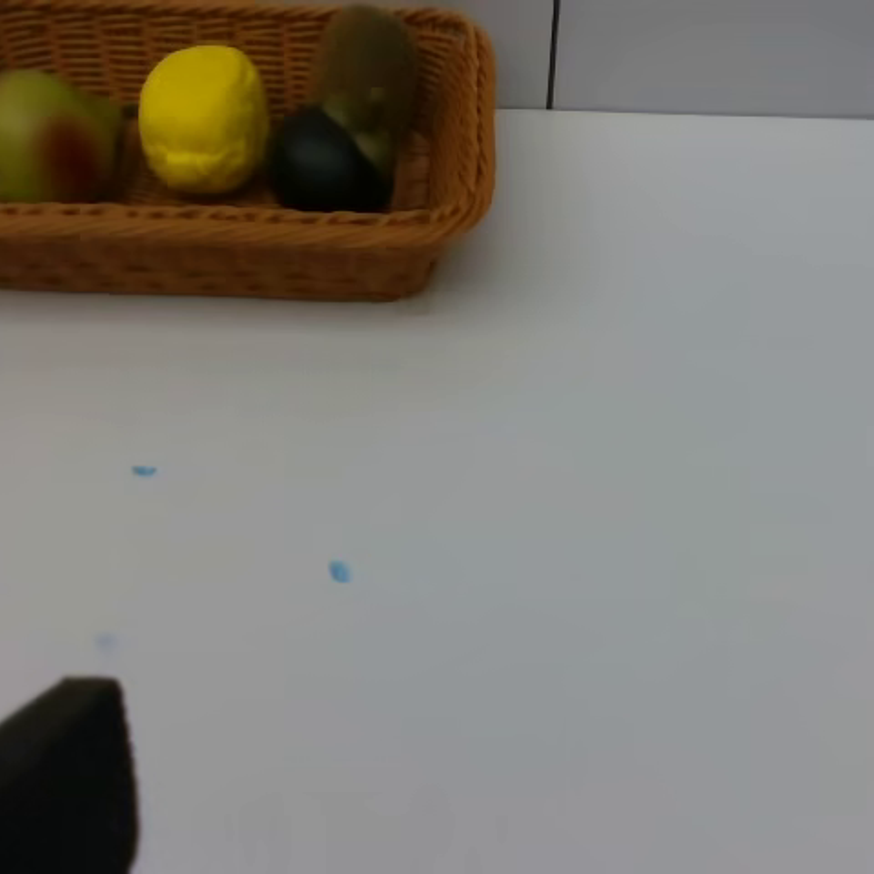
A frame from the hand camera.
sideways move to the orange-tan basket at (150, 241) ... 16 cm left.
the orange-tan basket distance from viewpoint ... 48 cm.
